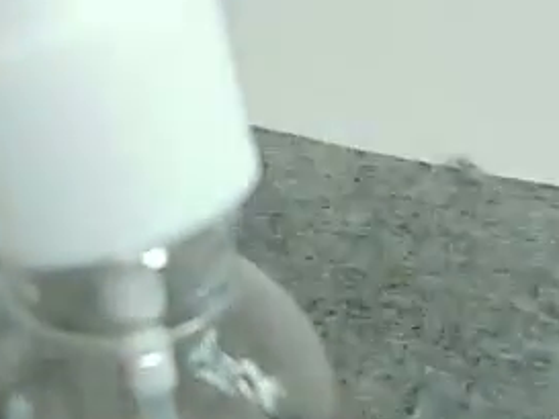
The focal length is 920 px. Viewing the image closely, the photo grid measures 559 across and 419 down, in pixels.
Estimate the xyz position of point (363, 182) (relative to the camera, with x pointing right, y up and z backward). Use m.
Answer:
(0.024, 0.008, -0.271)

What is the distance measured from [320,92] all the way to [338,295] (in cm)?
7.0

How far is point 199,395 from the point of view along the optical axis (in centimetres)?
8.8

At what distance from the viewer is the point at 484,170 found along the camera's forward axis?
283 mm

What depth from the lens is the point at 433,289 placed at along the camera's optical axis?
241mm

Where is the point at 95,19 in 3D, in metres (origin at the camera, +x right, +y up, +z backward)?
(-0.014, 0.015, -0.072)

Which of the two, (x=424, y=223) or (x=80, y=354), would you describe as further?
(x=424, y=223)

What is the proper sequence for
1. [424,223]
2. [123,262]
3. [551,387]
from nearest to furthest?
1. [123,262]
2. [551,387]
3. [424,223]

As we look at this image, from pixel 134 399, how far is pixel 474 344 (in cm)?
15.6

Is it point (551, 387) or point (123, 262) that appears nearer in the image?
point (123, 262)

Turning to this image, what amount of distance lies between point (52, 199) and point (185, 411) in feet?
0.083

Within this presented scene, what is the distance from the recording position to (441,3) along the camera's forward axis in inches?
10.10

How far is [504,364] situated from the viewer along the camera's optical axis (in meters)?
0.224

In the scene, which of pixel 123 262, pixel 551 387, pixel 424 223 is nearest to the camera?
pixel 123 262

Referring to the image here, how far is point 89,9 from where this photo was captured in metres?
0.072

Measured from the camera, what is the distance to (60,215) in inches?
3.01

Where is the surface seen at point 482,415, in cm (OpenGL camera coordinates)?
(4.5, -4.6, -21.2)

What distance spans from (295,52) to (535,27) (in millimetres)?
64

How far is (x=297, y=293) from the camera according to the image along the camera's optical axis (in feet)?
0.770

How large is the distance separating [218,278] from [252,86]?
19.5 cm

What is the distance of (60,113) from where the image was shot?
7.3 centimetres

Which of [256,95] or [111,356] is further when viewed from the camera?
[256,95]

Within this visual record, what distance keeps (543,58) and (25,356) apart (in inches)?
8.11
